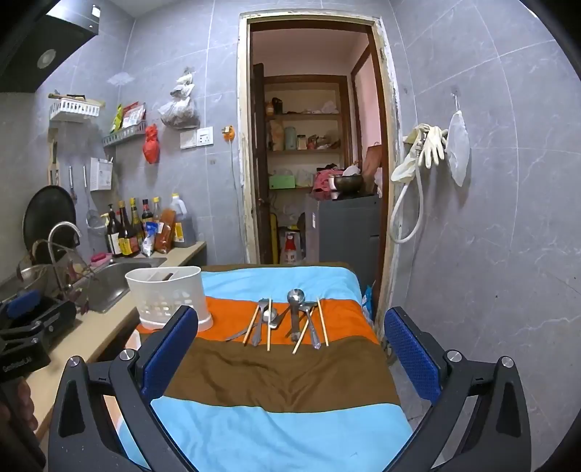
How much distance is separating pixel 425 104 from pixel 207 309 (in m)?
1.15

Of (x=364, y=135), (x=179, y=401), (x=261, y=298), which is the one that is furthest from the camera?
(x=364, y=135)

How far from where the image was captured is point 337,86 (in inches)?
74.47

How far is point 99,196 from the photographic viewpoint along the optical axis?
0.81 m

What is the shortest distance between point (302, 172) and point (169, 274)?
1997 millimetres

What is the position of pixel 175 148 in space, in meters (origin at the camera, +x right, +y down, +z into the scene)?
(-0.550, -0.457, 0.917)

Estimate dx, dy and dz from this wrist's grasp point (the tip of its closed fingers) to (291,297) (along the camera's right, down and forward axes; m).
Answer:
(0.006, 0.100, 0.416)

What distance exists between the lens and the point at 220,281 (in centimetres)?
61.1

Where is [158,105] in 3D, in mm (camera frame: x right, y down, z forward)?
(-664, -705, 841)

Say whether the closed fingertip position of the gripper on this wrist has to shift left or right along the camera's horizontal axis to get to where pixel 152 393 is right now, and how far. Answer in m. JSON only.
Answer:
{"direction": "left", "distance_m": 0.051}

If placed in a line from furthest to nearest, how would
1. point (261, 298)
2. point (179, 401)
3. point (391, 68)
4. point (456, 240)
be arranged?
point (391, 68)
point (456, 240)
point (261, 298)
point (179, 401)

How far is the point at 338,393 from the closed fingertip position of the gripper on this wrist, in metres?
0.25

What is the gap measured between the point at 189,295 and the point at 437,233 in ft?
3.12

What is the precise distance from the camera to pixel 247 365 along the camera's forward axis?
335 millimetres

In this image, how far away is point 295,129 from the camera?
212.9 cm

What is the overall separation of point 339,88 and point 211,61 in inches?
61.43

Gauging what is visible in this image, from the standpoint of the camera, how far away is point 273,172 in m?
2.24

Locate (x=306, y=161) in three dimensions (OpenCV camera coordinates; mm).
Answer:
(191, -842, 2216)

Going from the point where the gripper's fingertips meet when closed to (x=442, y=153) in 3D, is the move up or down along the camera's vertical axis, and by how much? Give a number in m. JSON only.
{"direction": "up", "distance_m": 0.358}

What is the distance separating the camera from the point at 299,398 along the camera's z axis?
0.873 ft

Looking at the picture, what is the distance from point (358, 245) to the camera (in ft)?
4.76

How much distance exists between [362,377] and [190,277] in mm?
356

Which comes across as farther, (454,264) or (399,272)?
(399,272)

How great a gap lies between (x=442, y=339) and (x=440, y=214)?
541mm

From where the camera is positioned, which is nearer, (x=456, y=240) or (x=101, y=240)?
(x=456, y=240)

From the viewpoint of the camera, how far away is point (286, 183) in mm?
2114
